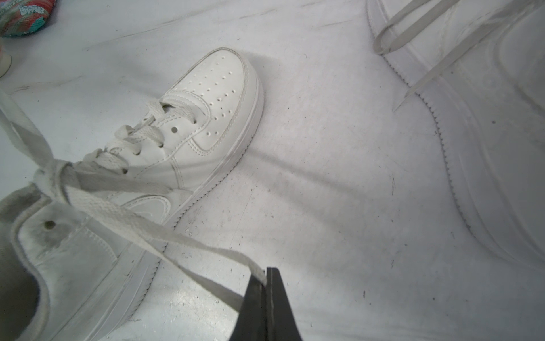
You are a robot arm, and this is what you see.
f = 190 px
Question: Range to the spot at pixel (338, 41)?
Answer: 0.207 m

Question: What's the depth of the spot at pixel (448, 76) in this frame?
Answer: 0.130 m

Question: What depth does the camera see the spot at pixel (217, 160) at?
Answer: 0.165 m

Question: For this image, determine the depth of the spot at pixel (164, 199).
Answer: 0.142 m

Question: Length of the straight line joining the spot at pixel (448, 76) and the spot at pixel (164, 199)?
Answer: 0.217 m

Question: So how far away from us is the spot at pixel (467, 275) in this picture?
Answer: 0.141 m

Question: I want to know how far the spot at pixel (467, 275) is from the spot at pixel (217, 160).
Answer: 0.209 m

